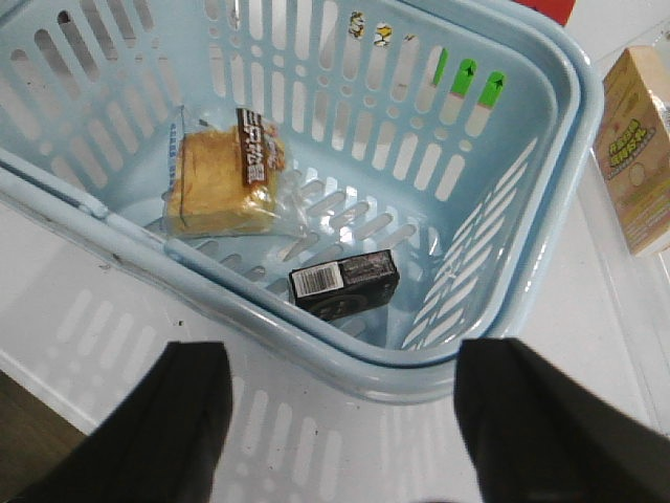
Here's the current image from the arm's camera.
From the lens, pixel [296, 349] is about 194 millimetres away.
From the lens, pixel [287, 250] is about 407 millimetres away.
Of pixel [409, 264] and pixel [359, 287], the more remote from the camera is pixel [409, 264].
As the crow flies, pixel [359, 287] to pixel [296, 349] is 150 millimetres.
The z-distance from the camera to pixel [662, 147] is 391 millimetres.
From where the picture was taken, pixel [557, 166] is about 243 millimetres away.
